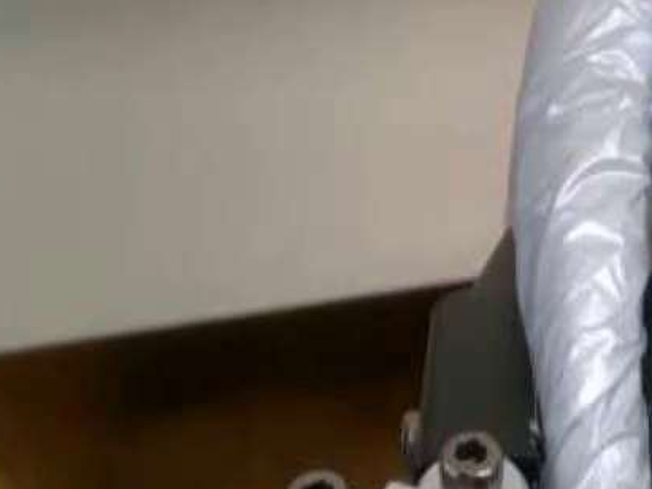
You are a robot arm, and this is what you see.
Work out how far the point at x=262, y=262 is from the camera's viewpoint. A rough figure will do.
338 millimeters
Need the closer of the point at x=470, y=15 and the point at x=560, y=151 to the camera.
the point at x=560, y=151
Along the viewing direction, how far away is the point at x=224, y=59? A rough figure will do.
297 millimeters
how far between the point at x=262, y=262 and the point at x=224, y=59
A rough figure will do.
70 millimeters
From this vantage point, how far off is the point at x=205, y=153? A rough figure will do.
314 millimeters
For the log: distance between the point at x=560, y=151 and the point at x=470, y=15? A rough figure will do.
189 millimeters
